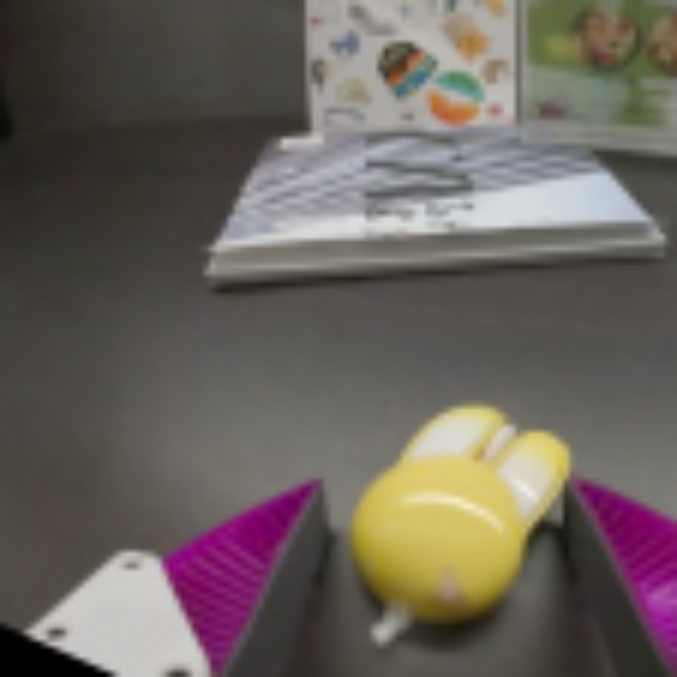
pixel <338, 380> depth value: 263 mm
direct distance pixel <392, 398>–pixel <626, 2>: 380 mm
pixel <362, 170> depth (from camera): 418 mm
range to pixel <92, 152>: 603 mm
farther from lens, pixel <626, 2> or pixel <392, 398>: Pixel <626, 2>
